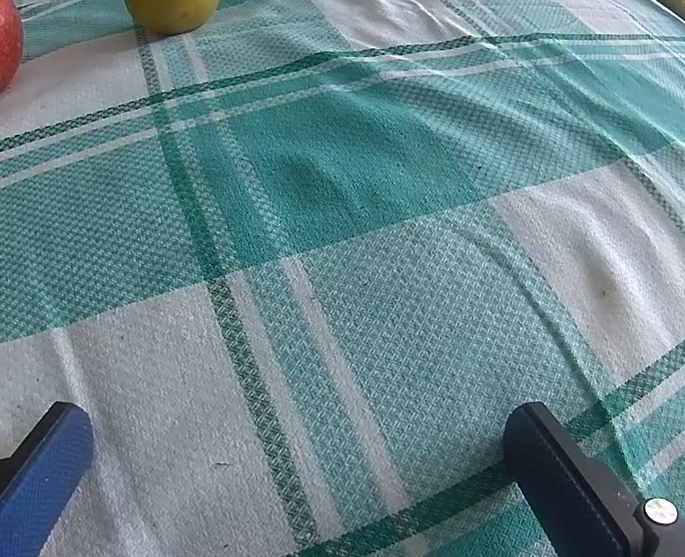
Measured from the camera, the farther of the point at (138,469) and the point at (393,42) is the point at (393,42).
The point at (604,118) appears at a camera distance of 19.6 centimetres.
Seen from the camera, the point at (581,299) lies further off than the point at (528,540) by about 4.1 centimetres.
